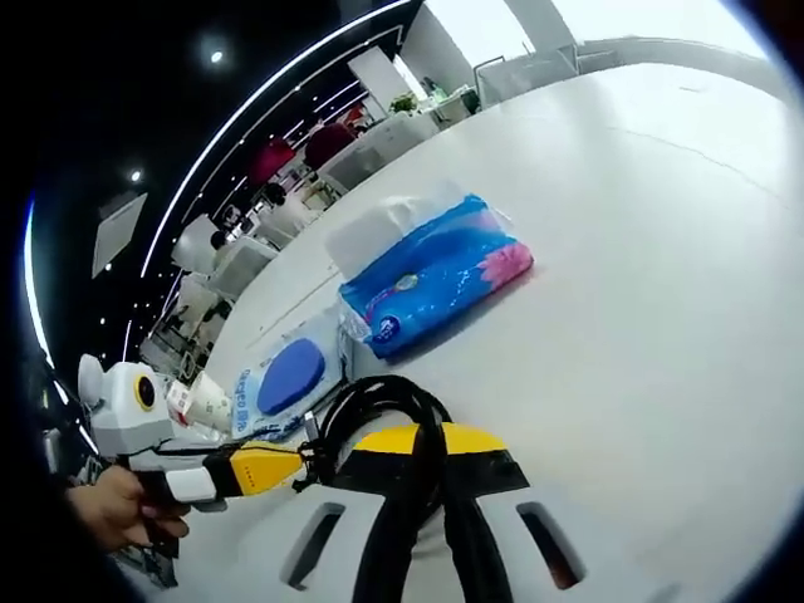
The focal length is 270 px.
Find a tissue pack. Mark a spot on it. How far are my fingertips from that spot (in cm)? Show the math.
Where the fingertips would meet: at (446, 415), depth ≈ 12.8 cm
Tissue pack: at (459, 256), depth ≈ 19.3 cm
Forward = object depth - fingertip depth = 19.3 - 12.8 = 6.5 cm
Right of the fingertips ≈ 1.4 cm
Down from the fingertips ≈ -9.2 cm
Straight-line distance = √(forward² + right² + down²) = √(6.5² + 1.4² + (-9.2)²) = 11.4 cm
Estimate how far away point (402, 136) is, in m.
0.910
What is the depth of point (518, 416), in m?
0.126
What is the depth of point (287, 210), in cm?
248.5
